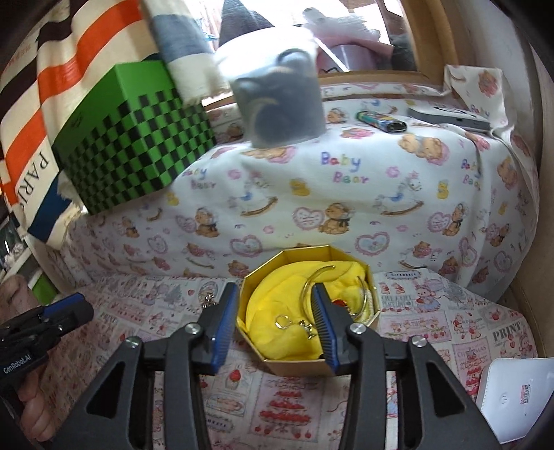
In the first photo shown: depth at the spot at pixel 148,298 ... 25.7 centimetres
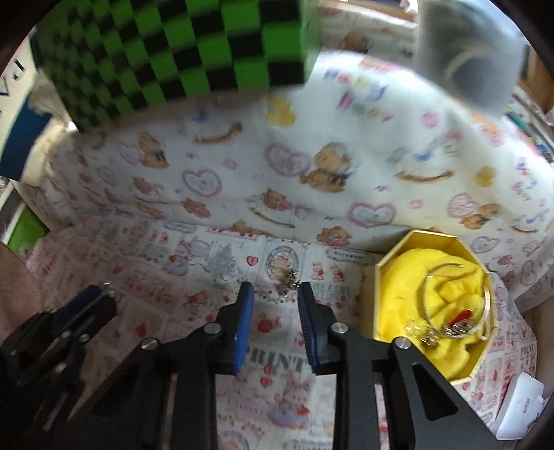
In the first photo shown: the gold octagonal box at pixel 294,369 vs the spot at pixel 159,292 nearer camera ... The gold octagonal box at pixel 294,369
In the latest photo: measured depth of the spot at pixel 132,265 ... 18.5 centimetres
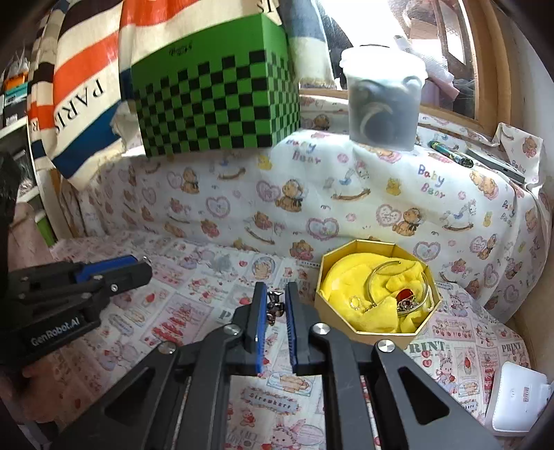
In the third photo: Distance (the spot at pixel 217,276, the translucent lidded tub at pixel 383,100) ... 25.9 centimetres
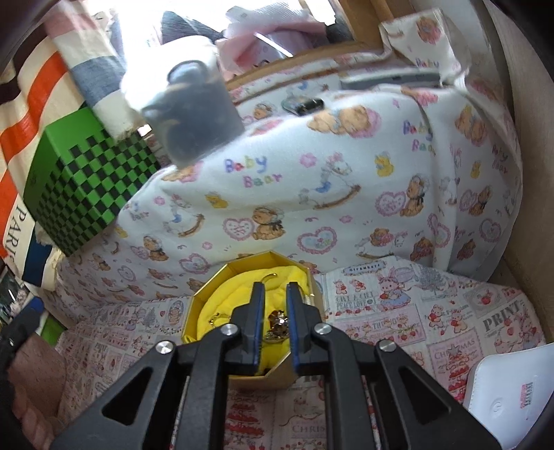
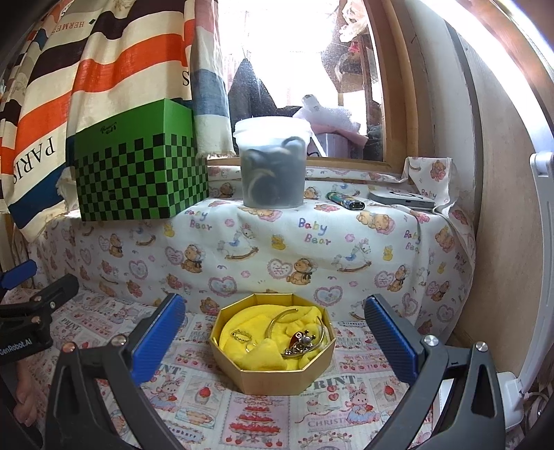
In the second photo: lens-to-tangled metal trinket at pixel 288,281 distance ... 17.0 centimetres
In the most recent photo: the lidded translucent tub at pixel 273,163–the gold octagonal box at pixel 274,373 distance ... 20.1 centimetres
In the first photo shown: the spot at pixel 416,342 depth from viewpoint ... 6.4 centimetres
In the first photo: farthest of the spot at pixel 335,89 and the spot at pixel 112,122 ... The spot at pixel 335,89
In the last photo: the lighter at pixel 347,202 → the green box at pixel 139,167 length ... 24.0 centimetres
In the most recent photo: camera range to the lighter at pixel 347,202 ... 24.0 centimetres
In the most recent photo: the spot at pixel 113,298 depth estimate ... 26.1 centimetres
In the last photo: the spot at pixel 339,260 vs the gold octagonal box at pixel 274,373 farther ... The spot at pixel 339,260
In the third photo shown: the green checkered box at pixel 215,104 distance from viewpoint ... 16.3 centimetres
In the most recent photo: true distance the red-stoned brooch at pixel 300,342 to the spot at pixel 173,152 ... 23.5 centimetres
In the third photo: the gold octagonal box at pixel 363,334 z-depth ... 12.9 centimetres
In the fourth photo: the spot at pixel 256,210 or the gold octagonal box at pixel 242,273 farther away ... The gold octagonal box at pixel 242,273
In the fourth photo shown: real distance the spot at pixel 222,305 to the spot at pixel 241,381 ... 8.6 centimetres
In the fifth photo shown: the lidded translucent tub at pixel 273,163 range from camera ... 22.1 centimetres
